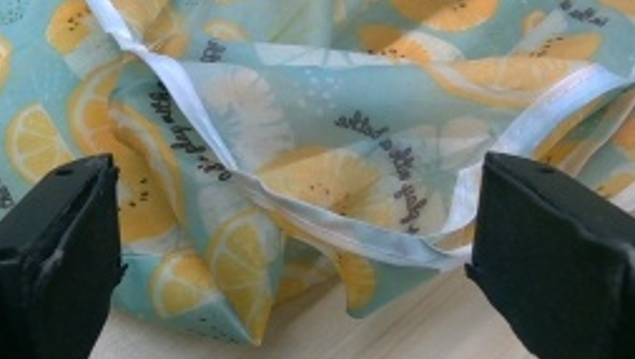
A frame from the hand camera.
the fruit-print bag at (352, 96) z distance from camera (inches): 5.8
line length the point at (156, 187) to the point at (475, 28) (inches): 5.5
